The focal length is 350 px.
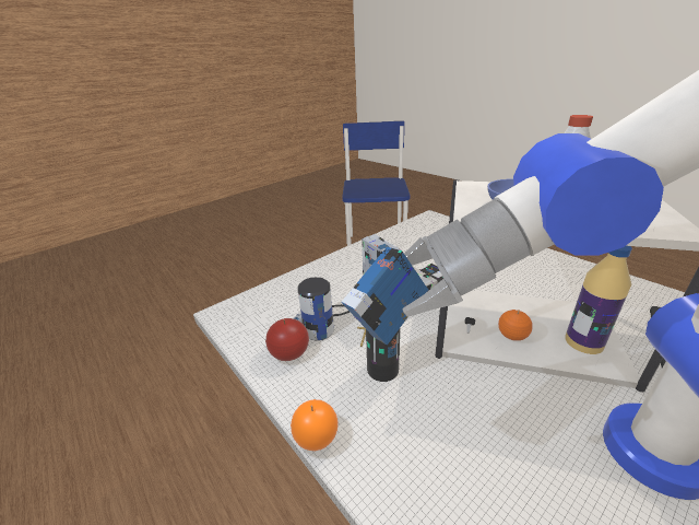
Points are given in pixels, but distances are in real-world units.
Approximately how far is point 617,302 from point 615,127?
1.286 ft

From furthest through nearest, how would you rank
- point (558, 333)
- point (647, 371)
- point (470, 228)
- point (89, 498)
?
point (89, 498) > point (558, 333) > point (647, 371) > point (470, 228)

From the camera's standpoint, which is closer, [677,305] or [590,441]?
[677,305]

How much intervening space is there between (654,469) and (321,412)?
1.452 feet

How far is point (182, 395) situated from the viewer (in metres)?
1.555

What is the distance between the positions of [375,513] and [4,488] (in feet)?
5.052

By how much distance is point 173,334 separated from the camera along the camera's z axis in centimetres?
191.1

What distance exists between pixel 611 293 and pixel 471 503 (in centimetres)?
40.4

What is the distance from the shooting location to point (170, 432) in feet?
4.596

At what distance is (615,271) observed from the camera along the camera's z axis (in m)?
0.586

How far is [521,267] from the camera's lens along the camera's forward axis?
95.5 cm

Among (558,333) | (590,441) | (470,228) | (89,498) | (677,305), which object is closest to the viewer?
(470,228)

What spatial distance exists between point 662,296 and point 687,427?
51.0 centimetres

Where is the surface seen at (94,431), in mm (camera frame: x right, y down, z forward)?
(-1023, 677, 1421)

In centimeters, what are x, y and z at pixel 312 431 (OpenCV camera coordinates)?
(-5.2, 24.0, 50.5)

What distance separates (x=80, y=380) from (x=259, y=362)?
4.885 ft

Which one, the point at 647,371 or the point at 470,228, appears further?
the point at 647,371

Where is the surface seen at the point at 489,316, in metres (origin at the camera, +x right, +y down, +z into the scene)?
(0.304, 0.117, 0.767)

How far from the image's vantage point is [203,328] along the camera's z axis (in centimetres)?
80.5

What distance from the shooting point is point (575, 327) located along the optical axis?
663 millimetres

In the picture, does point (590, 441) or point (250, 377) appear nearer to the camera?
point (590, 441)

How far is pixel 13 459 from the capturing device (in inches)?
52.47

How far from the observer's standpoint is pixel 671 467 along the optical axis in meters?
0.460
